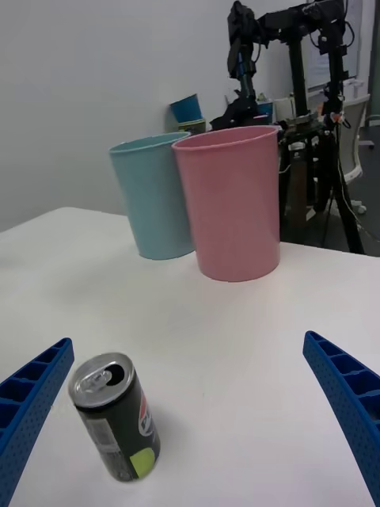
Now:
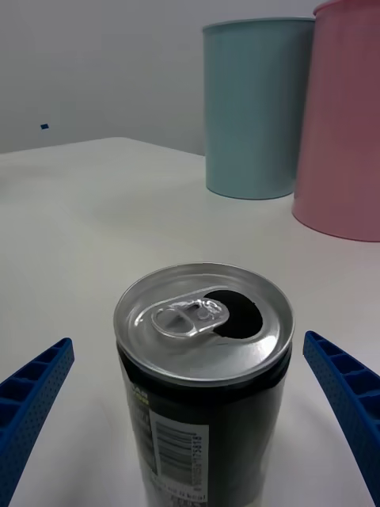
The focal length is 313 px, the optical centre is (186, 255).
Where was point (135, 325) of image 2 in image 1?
[77, 390]
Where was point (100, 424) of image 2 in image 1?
[79, 441]
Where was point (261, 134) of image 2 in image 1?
[164, 214]
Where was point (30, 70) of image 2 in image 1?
out of view
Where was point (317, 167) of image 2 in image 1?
[200, 238]
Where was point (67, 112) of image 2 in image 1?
[11, 187]
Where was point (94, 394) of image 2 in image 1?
[74, 426]
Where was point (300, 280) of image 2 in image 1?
[196, 322]
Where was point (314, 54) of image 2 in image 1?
[178, 170]
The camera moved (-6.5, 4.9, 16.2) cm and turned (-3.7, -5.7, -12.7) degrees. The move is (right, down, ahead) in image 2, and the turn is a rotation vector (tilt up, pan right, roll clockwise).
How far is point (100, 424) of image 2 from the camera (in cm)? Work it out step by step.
In image 1: (79, 441)
Lens distortion: small
With the camera's turn undone = (79, 441) rotated by (3.7, 5.7, 12.7) degrees = (82, 387)
Parallax in y = 387 - 424 = -37 px
Pixels from centre = 387 - 255 = 132 px
Depth = (focal length * move down - pixels from centre * move ahead) / parallax = (313 * 4.9 - 132 * 16.2) / (-37) = (1533.7 - 2138.4) / (-37) = -604.7 / (-37) = 16.3 cm
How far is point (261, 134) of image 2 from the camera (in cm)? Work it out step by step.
In image 1: (164, 214)
Lens distortion: small
With the camera's turn undone = (164, 214) rotated by (3.7, 5.7, 12.7) degrees = (207, 193)
Parallax in y = 193 - 134 = 59 px
Pixels from centre = 193 - 255 = -62 px
Depth = (focal length * move down - pixels from centre * move ahead) / parallax = (313 * 4.9 - (-62) * 16.2) / 59 = (1533.7 - (-1004.4)) / 59 = 2538.1 / 59 = 43.0 cm
